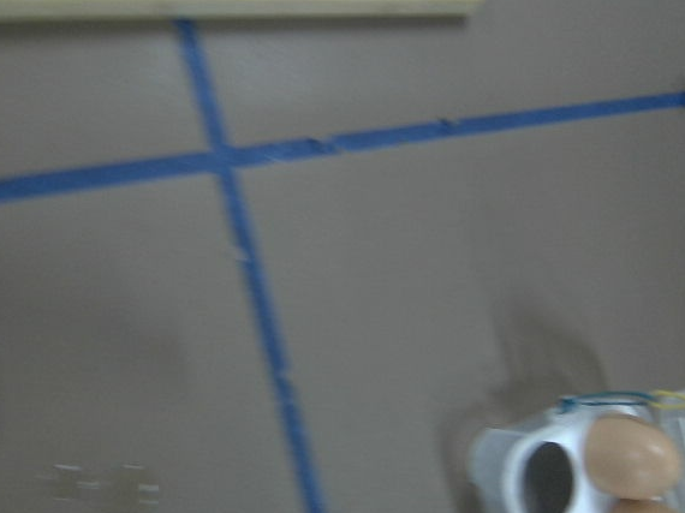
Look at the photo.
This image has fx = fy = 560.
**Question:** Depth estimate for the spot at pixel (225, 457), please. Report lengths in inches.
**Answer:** About 9.8 in.

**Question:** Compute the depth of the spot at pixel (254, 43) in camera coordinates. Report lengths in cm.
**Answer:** About 27.2 cm.

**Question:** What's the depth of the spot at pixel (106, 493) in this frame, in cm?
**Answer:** About 22.9 cm.

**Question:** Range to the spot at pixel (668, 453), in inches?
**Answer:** About 10.8 in.

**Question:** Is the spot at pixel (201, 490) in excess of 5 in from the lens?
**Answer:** Yes.

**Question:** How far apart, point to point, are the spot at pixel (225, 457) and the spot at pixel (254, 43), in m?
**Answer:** About 0.195 m.

